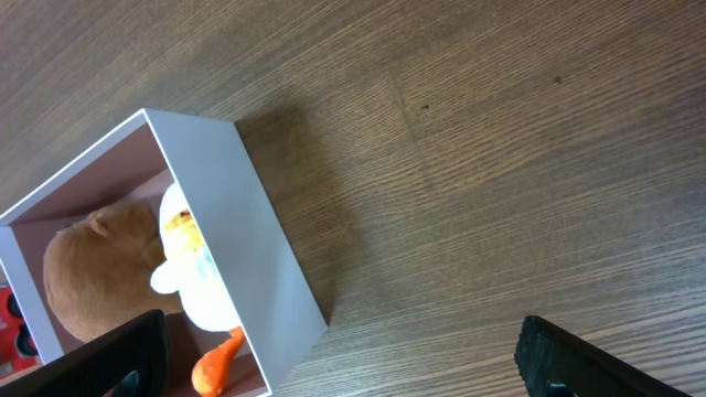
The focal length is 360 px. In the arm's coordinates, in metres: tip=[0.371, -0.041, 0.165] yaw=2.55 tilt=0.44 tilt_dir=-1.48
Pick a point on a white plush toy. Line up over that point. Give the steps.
White plush toy: pixel (188, 275)
Where the gripper would land: (419, 223)
Gap right in the image ≈ -0.150 m
Gap up in the image ≈ -0.033 m
Image right, in the arm's axes = (cos(yaw), sin(yaw)) = (cos(2.55), sin(2.55)) = (-0.830, 0.558)
Image up, in the arm's axes = (-sin(yaw), cos(yaw)) = (-0.558, -0.830)
Move = gap right × image right + gap up × image up = -0.150 × (-0.830, 0.558) + (-0.033) × (-0.558, -0.830) = (0.143, -0.056) m
Target = tip + move = (0.371, -0.041) + (0.143, -0.056) = (0.514, -0.097) m
Length of the move = √(0.143² + (-0.056)²) = 0.154 m
Already lined up (within 0.02 m)? 0.154 ≥ 0.02, so no
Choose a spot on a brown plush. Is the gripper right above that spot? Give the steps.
Brown plush: pixel (104, 255)
Where the gripper would land: (419, 223)
Gap right in the image ≈ -0.232 m
Gap up in the image ≈ -0.028 m
Image right, in the arm's axes = (cos(yaw), sin(yaw)) = (cos(2.55), sin(2.55)) = (-0.830, 0.558)
Image up, in the arm's axes = (-sin(yaw), cos(yaw)) = (-0.558, -0.830)
Move = gap right × image right + gap up × image up = -0.232 × (-0.830, 0.558) + (-0.028) × (-0.558, -0.830) = (0.208, -0.106) m
Target = tip + move = (0.371, -0.041) + (0.208, -0.106) = (0.579, -0.147) m
Length of the move = √(0.208² + (-0.106)²) = 0.233 m
Lined up (within 0.02 m)? 0.233 ≥ 0.02, so no
